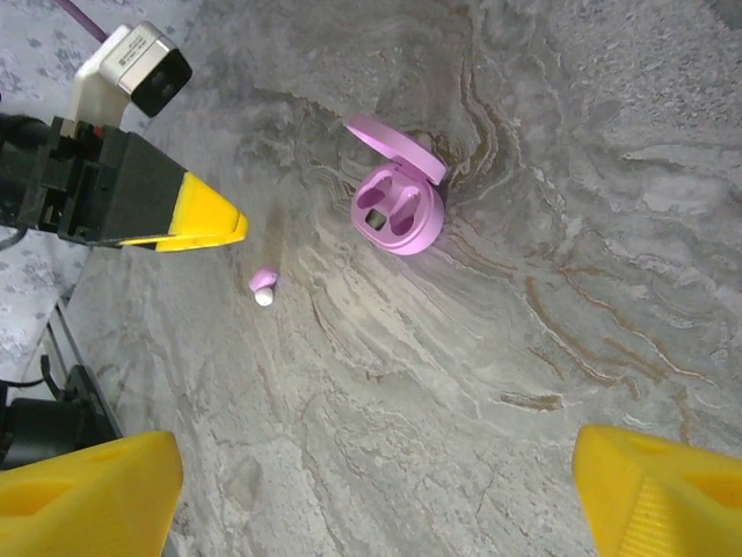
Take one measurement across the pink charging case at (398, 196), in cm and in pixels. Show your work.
Physical span ≈ 5.9 cm
Endpoints: (396, 130), (401, 254)
Apparent span = sqrt((401 - 396)^2 + (254 - 130)^2) = 124 px
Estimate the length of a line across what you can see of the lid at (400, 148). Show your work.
Physical span ≈ 5.2 cm
Endpoints: (350, 121), (445, 173)
Apparent span = sqrt((445 - 350)^2 + (173 - 121)^2) = 108 px
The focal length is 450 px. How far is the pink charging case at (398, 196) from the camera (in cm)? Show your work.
Distance from the camera = focal length * physical span / apparent span = 450 * 5.9 / 124 = 21.4 cm
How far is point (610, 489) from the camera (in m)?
0.081
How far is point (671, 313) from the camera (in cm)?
15.2
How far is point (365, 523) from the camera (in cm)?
20.6
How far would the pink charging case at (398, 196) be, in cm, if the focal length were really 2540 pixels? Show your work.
Distance from the camera = focal length * physical span / apparent span = 2540 * 5.9 / 124 = 120.9 cm
